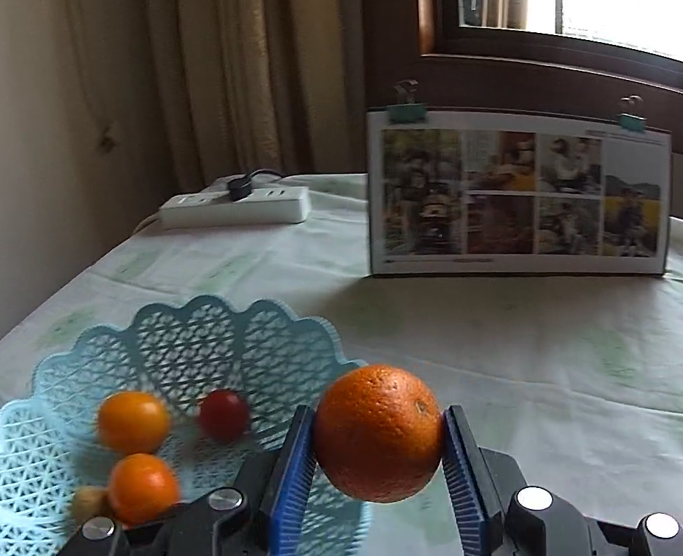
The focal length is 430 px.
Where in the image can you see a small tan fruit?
(90, 504)

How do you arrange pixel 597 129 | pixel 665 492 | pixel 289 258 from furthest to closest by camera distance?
pixel 289 258, pixel 597 129, pixel 665 492

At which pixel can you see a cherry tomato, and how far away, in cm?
[225, 414], 22.4 cm

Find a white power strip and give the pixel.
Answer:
(235,206)

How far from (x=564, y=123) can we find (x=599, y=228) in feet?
0.330

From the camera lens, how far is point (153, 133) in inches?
31.29

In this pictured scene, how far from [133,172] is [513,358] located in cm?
78.2

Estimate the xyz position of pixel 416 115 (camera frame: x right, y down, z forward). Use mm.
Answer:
(60, -135, 336)

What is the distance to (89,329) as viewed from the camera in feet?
0.786

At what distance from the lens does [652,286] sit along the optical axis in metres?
0.325

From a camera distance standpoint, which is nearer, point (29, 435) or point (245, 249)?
point (29, 435)

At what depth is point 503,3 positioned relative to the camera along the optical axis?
744mm

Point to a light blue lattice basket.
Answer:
(52, 434)

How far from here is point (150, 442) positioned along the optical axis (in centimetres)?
21.0

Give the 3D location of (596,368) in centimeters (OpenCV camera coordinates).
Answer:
(17.3, 5.9, 25.2)

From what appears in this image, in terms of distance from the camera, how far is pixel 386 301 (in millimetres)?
341

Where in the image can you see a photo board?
(519, 195)

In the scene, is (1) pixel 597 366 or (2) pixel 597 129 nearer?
(1) pixel 597 366

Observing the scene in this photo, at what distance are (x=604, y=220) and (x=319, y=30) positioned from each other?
1.894ft

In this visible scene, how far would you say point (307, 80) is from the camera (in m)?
0.712

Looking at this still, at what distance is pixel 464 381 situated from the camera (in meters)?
0.259

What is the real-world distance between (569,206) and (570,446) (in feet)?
0.725
